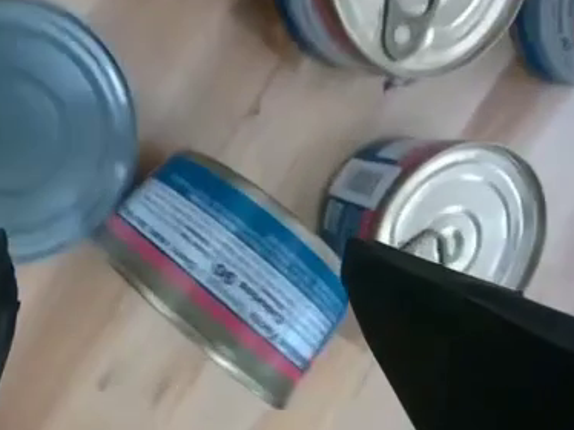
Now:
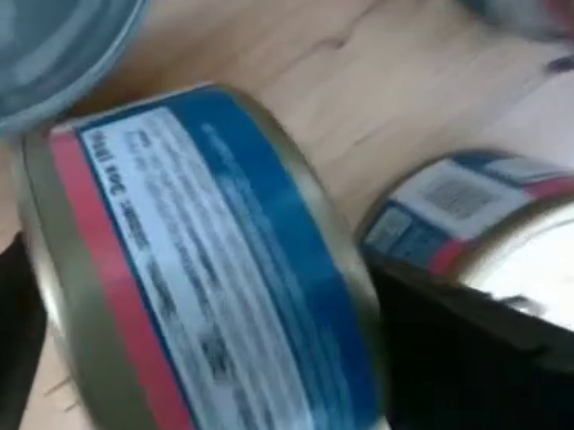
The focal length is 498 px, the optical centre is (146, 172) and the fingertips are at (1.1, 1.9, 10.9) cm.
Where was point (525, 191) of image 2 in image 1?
[398, 165]
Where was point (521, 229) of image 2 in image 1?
[400, 192]
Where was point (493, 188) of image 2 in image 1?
[382, 168]
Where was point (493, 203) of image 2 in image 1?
[383, 179]
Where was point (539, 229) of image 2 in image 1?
[412, 188]
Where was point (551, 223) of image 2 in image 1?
[416, 182]
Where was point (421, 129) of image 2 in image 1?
[329, 144]
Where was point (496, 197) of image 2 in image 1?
[384, 175]
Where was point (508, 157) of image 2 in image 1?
[391, 143]
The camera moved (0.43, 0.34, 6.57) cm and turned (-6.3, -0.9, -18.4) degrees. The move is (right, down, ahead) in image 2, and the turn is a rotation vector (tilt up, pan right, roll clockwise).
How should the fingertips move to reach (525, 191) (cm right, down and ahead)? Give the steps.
Same point in image 1: (398, 165)
Lens distortion: small
Without the rotation = (398, 165) rotated by (6.3, 0.9, 18.4) degrees = (405, 193)
Disparity in x = 405 - 525 = -120 px
Pixels from centre = 405 - 146 = 259 px
Depth = (focal length * move right - pixels from centre * move ahead) / disparity = (498 * 0.43 - 259 * 6.57) / (-120) = (214.14 - 1701.63) / (-120) = -1487.49 / (-120) = 12.4 cm
Right of the camera: about 9.6 cm
Down from the camera: about 0.5 cm
Offset = (right, down, depth) - fingertips = (9.6, 0.5, 12.4) - (1.1, 1.9, 10.9) = (8.5, -1.4, 1.5) cm
Between the fingers? no
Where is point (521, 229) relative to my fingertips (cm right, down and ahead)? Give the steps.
Same point in image 1: (400, 192)
Lens distortion: small
Without the rotation = (400, 192) rotated by (6.3, 0.9, 18.4) degrees = (397, 219)
Disparity in x = 397 - 521 = -124 px
Pixels from centre = 397 - 146 = 251 px
Depth = (focal length * move right - pixels from centre * move ahead) / disparity = (498 * 0.43 - 251 * 6.57) / (-124) = (214.14 - 1649.07) / (-124) = -1434.93 / (-124) = 11.6 cm
Right of the camera: about 8.9 cm
Down from the camera: about 1.3 cm
Offset = (right, down, depth) - fingertips = (8.9, 1.3, 11.6) - (1.1, 1.9, 10.9) = (7.8, -0.6, 0.7) cm
Between the fingers? no
